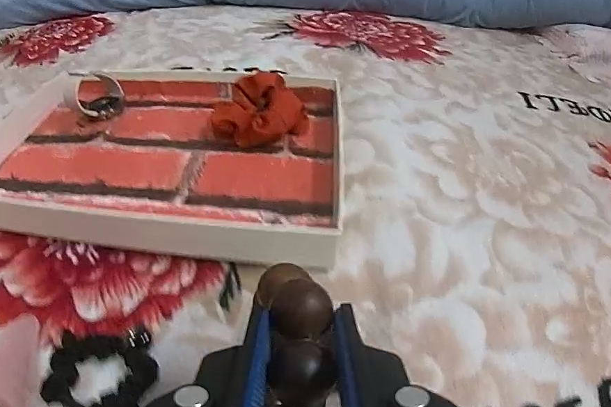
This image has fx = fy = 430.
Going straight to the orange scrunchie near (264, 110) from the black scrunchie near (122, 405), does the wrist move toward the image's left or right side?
right
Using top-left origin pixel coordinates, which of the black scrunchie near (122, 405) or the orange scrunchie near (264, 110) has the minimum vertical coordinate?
the orange scrunchie
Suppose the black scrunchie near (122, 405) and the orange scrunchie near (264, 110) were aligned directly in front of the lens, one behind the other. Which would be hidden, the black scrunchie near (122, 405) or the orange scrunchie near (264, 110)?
the orange scrunchie
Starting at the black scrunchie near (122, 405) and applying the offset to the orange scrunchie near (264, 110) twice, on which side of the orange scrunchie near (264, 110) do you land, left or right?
right
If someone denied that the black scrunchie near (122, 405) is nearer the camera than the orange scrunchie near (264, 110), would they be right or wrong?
wrong
